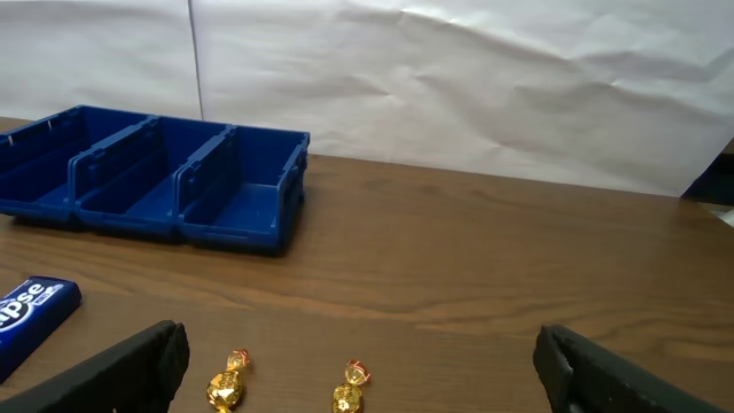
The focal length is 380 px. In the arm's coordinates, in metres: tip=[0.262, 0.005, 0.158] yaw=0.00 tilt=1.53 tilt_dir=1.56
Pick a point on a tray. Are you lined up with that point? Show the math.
Tray: pixel (229, 218)
Where the gripper would land if lowered vertically: below the picture
Offset right in the picture ~ -0.145 m
Offset up in the picture ~ 0.293 m
Picture right, in the arm's axes = (cos(yaw), sin(yaw)) = (cos(0.00), sin(0.00)) = (1.000, 0.000)
Picture up, in the arm's axes = (-sin(yaw), cos(yaw)) = (0.000, 1.000)
Move = offset right * picture right + offset up * picture up = -0.145 * (1.000, 0.000) + 0.293 * (0.000, 1.000) = (-0.145, 0.293) m
Goal = tip + move = (0.262, 0.005) + (-0.145, 0.293) = (0.117, 0.298) m
Length of the move = sqrt((-0.145)**2 + 0.293**2) = 0.327 m
Lined up (within 0.02 m)? 0.327 >= 0.02, so no
